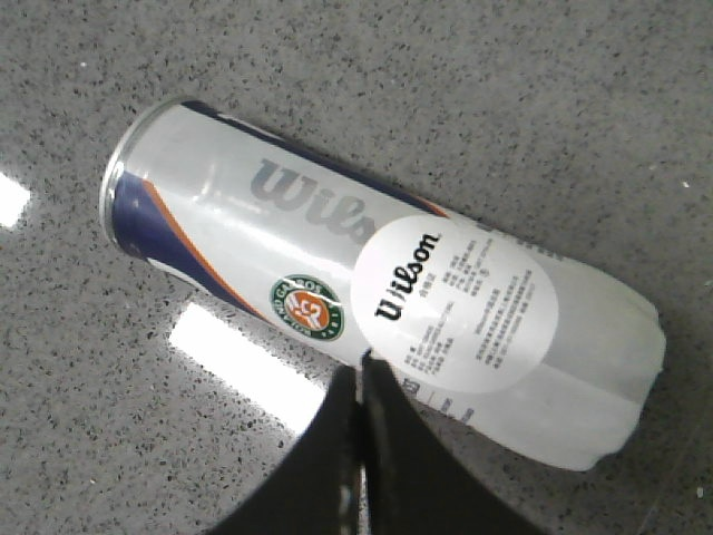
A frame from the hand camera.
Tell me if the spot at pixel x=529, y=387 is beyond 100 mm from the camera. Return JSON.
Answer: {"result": true}
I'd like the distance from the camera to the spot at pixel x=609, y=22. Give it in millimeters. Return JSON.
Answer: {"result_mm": 270}
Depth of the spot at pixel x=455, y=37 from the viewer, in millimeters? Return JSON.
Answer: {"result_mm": 281}
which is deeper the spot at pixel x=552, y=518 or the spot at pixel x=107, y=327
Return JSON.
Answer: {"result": "spot at pixel x=107, y=327"}
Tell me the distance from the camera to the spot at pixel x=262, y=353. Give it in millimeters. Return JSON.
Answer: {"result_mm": 268}
